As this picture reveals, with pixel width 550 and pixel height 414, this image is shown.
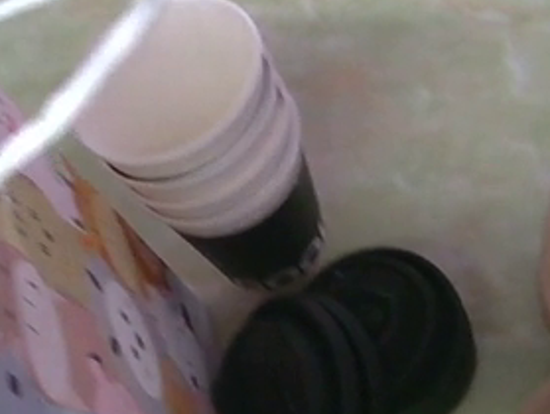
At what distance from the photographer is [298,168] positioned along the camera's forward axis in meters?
0.367

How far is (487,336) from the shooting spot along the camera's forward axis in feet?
1.286

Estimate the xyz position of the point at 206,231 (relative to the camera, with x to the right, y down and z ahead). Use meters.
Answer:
(-0.032, 0.012, 0.357)

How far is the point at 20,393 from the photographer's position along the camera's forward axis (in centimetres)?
18.4

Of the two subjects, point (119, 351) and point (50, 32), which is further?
point (50, 32)

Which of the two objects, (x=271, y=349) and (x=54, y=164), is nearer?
(x=54, y=164)

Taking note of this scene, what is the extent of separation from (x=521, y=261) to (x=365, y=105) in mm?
146

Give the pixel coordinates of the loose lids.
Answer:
[351,359]

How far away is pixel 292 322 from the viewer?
352 millimetres

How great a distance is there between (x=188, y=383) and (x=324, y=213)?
0.154 metres

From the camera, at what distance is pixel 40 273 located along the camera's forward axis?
0.240 meters

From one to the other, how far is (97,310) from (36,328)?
0.186ft

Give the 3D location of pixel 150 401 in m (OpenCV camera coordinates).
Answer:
(-0.046, 0.071, 0.276)

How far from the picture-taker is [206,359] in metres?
0.406

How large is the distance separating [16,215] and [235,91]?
0.114m

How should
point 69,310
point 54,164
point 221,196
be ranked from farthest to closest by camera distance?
1. point 221,196
2. point 54,164
3. point 69,310

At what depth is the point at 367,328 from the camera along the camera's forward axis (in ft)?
1.179

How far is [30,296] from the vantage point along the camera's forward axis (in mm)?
220
